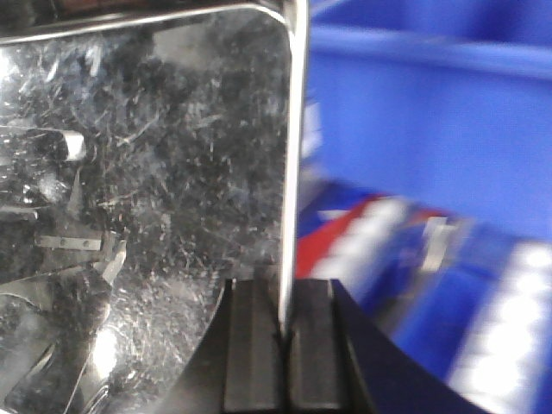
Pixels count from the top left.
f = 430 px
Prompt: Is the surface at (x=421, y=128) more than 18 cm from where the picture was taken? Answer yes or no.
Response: yes

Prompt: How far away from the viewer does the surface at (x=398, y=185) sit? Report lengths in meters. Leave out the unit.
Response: 0.454

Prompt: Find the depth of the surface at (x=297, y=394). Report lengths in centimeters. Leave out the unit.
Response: 8.0

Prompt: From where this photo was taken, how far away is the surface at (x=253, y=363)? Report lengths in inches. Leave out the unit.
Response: 3.3

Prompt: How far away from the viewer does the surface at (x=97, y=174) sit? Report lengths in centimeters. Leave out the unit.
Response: 18.4

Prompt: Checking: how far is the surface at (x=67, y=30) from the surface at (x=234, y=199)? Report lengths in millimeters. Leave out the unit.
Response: 104

